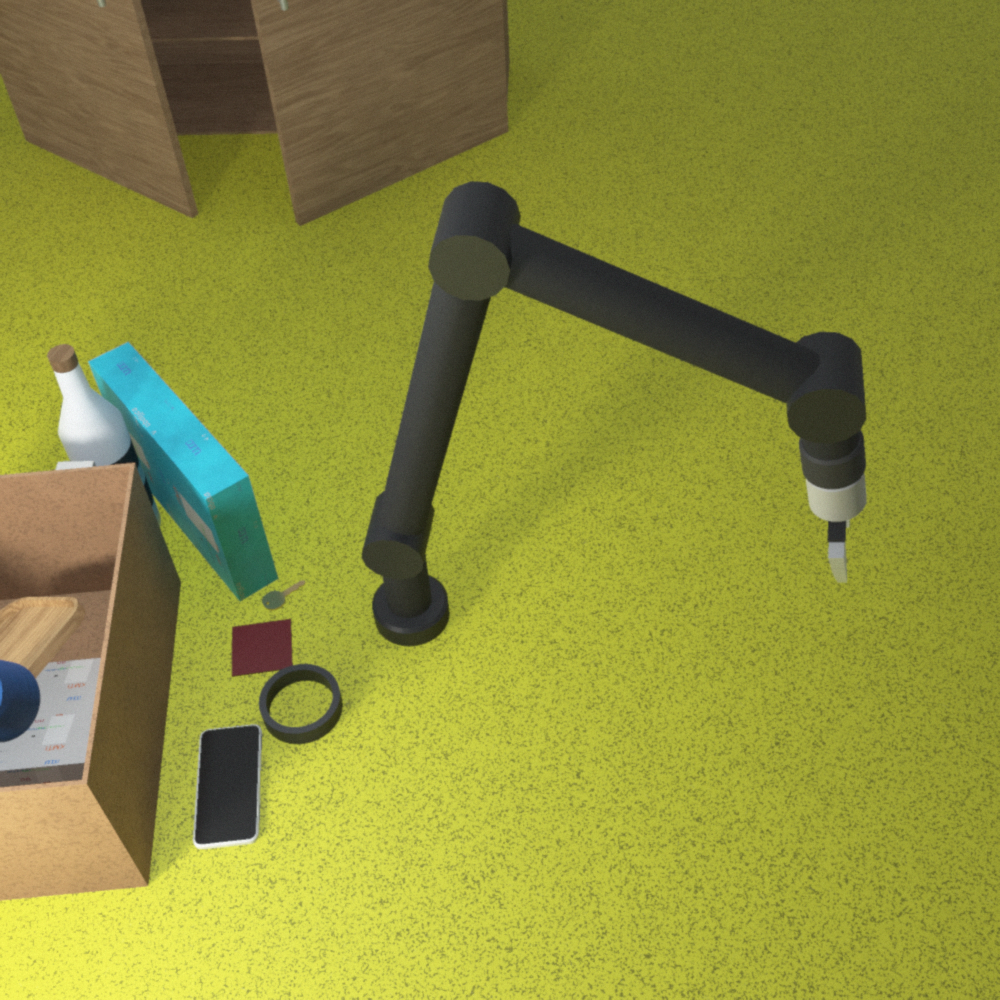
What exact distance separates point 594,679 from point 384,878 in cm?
32.9

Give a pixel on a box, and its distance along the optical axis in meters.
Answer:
(189, 472), 1.427 meters

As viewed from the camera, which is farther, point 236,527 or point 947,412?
point 947,412

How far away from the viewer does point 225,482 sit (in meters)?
1.41

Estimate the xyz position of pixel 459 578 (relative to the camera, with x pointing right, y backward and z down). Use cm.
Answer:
(-5.0, -155.4, 9.7)

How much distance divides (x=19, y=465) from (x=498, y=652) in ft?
2.40

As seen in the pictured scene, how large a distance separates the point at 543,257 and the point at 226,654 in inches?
26.99

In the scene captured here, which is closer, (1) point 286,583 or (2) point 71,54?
(1) point 286,583

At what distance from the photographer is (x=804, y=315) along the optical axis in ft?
6.05

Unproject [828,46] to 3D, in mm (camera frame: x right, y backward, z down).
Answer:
(611, -2334, -844)

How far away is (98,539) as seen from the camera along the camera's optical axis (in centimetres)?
148.9

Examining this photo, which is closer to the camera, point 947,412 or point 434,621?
point 434,621

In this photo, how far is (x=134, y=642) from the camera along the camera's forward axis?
1.34 meters

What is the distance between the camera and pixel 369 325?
6.149 feet

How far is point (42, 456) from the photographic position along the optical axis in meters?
1.73

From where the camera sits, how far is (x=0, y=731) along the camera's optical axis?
1.23m

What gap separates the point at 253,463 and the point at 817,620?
0.77m

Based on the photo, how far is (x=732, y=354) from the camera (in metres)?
1.10
